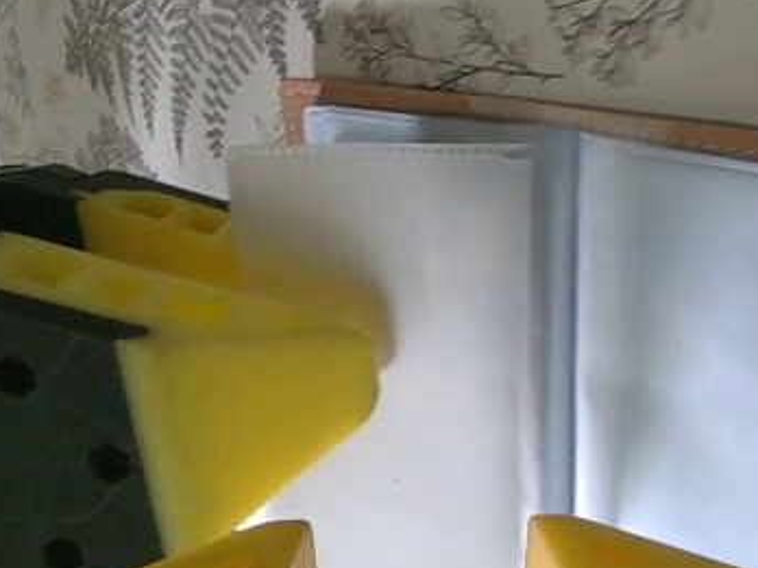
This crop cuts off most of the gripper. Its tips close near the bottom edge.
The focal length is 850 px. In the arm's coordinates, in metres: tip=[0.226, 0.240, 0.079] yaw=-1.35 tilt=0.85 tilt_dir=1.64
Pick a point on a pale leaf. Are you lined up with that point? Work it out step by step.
Pale leaf: pixel (406, 325)
Spot straight below the gripper: (704, 381)
Error right in the image ≈ -0.048 m
Error up in the image ≈ 0.000 m
Image right, in the arm's axes = (cos(yaw), sin(yaw)) = (cos(-1.35), sin(-1.35)) = (0.219, -0.976)
Image up, in the arm's axes = (-sin(yaw), cos(yaw)) = (0.976, 0.219)
Move = error right * image right + error up * image up = -0.048 * (0.219, -0.976) + 0.000 * (0.976, 0.219) = (-0.011, 0.047) m
Goal = tip + move = (0.226, 0.240) + (-0.011, 0.047) = (0.215, 0.287) m
Distance to move = sqrt((-0.011)^2 + 0.047^2) = 0.048 m
Lined up (within 0.02 m)? 0.048 >= 0.02, so no
